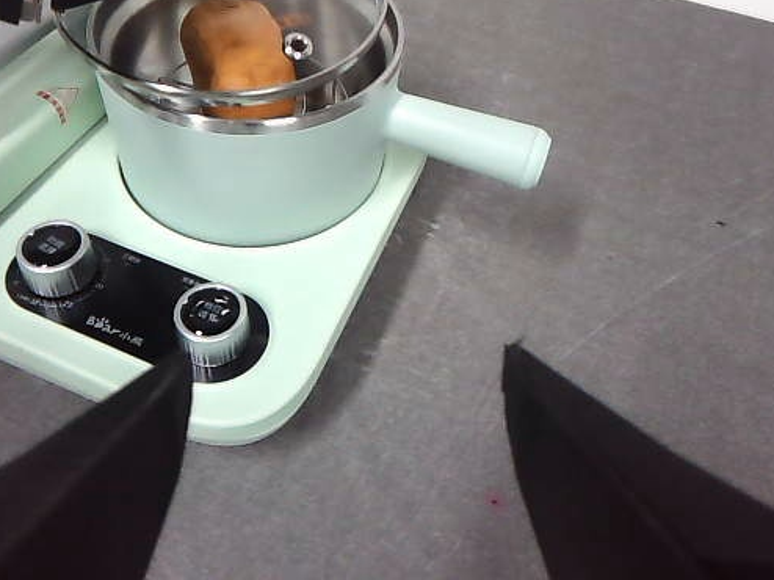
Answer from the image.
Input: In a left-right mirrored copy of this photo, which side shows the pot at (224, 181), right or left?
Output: Right
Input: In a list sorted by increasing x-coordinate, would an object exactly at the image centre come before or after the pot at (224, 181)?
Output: After
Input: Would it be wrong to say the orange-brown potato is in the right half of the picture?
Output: Yes
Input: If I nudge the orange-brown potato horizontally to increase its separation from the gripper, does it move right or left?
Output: Left
